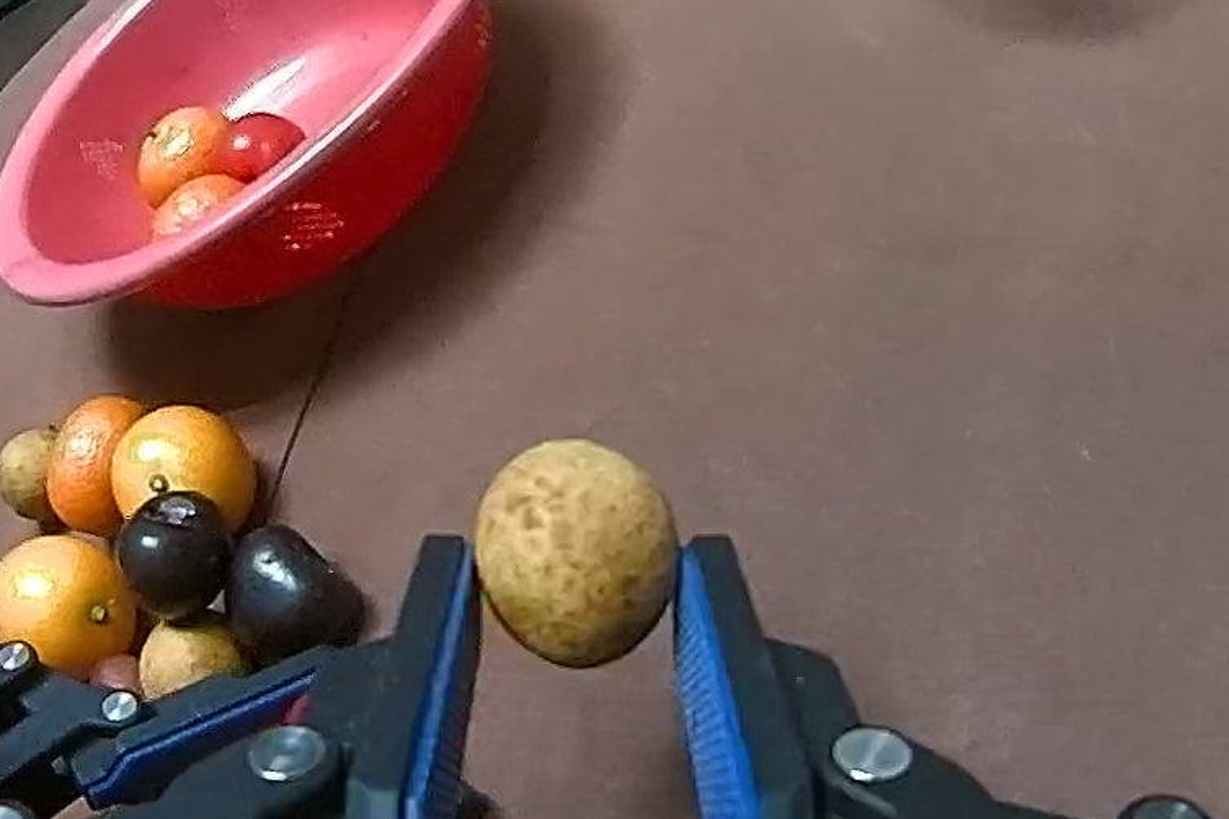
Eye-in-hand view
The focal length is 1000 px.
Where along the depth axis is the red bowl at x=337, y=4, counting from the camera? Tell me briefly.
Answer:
About 35.8 centimetres.
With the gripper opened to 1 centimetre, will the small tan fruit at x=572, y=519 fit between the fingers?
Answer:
No.
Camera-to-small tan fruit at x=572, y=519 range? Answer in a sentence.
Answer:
It's 11.3 centimetres away.
